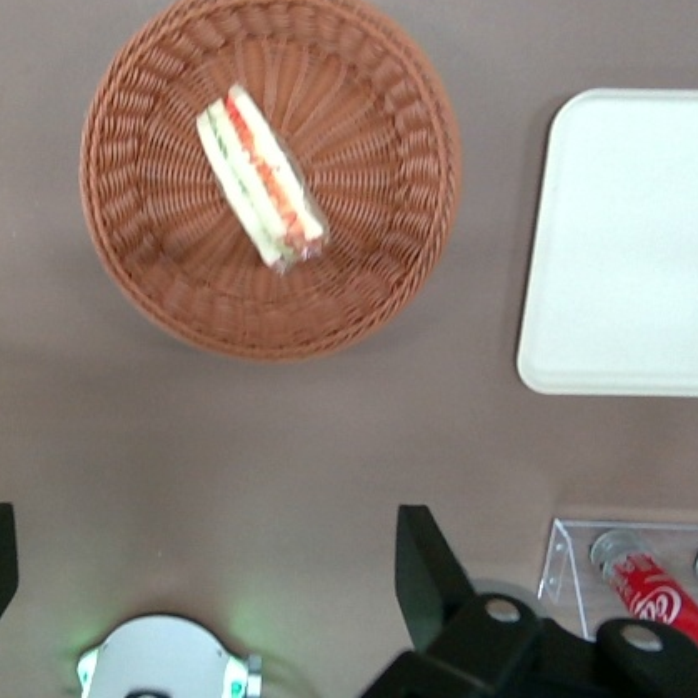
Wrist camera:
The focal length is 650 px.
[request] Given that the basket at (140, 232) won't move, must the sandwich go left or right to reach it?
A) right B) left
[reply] B
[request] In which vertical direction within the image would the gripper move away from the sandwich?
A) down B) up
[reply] A
